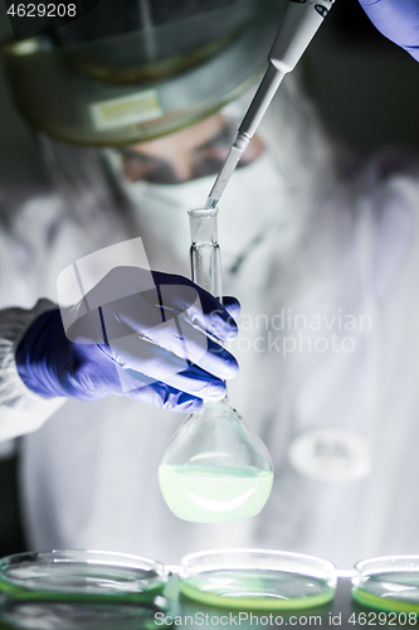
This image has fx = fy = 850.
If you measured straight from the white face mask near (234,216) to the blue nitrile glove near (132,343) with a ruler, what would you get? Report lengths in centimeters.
23.4
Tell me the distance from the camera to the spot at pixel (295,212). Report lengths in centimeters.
75.4
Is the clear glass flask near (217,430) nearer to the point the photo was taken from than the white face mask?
yes
